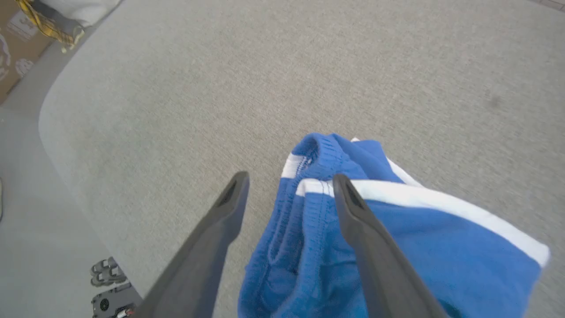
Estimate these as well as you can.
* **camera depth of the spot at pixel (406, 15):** 218 mm
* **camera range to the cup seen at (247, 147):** not found
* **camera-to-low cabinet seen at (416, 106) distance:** no low cabinet visible
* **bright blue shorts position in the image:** (318, 229)
